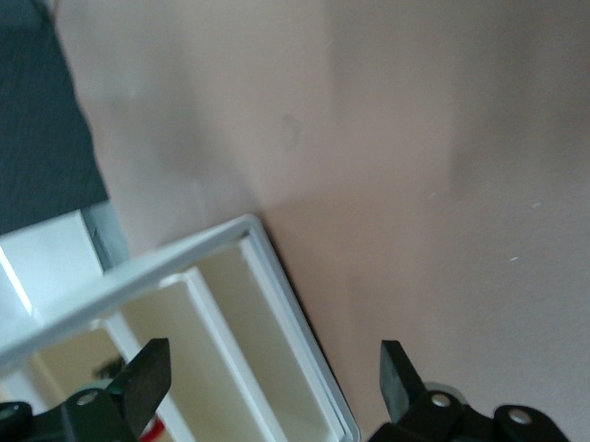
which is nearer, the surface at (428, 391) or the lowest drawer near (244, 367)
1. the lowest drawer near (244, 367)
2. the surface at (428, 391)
2
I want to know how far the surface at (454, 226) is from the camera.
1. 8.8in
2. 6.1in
1
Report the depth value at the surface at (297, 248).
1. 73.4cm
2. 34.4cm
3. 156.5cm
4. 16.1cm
2
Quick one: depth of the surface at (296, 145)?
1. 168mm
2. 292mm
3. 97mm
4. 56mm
2
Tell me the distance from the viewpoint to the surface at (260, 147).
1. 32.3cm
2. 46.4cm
1
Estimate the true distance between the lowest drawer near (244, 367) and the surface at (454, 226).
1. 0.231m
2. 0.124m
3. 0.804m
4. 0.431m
1
